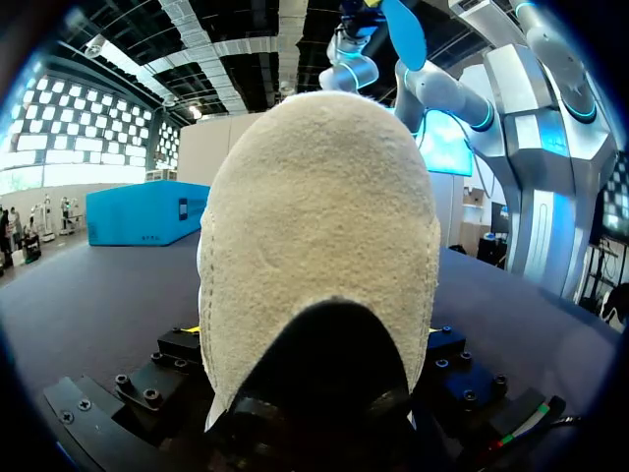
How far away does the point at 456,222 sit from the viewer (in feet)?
7.79

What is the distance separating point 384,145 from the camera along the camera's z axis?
64 millimetres

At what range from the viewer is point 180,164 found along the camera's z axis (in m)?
2.18

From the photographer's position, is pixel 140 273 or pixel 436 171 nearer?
pixel 140 273

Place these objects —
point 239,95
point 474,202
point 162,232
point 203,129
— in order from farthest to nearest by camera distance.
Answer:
point 239,95 → point 474,202 → point 203,129 → point 162,232

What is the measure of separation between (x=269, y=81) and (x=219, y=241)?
6.47 metres

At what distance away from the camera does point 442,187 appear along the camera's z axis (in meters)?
2.26

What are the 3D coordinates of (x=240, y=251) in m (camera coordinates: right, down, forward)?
(-0.022, 0.003, 0.061)

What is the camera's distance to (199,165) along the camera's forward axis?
2.19 m

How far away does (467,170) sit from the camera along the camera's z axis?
55.05 inches

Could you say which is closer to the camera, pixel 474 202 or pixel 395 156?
pixel 395 156

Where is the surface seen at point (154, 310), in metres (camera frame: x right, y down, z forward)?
(-0.149, 0.065, 0.146)

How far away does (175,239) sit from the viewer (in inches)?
16.18

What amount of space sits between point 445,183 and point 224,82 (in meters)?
5.15

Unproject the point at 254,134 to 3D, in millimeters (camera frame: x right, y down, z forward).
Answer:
(-21, -38, 66)

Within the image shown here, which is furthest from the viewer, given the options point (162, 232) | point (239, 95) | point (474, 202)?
point (239, 95)

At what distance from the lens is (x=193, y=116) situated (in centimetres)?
518.7

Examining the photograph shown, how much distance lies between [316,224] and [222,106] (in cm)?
720.7

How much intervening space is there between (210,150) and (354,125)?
8.703ft

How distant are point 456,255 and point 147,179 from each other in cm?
473.6

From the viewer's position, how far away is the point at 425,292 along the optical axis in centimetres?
6.4

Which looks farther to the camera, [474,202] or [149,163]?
[149,163]

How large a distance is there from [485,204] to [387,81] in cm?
416.1
